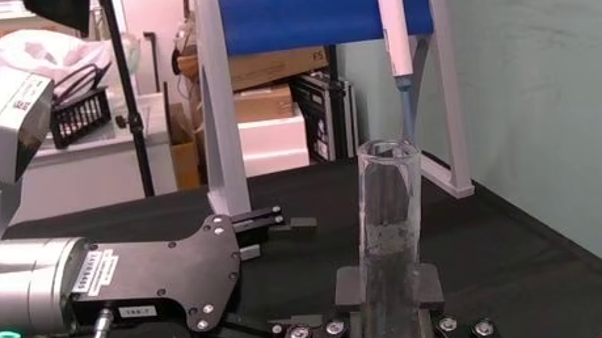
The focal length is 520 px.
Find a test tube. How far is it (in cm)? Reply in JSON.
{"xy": [396, 278], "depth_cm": 14.9}
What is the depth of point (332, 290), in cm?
48.7
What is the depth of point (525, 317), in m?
0.432
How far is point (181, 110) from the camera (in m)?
2.439
